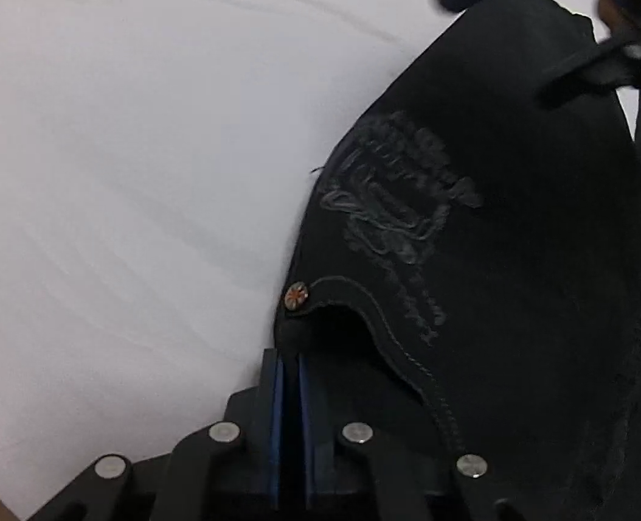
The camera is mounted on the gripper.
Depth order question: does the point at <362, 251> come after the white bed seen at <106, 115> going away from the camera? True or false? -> false
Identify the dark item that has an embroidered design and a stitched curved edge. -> It is a black piece of fabric clothing, which looks like a pair of pants or shorts.
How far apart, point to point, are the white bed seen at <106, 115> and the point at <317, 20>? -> I'd say 0.151 m.
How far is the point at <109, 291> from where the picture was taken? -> I'd say 0.129 m.
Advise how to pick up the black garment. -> Pinch a fabric edge and lift gently.
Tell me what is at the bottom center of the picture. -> It is the black gripper, with round silver fasteners on its jaws.
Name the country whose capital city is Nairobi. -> Nairobi is the capital of Kenya.
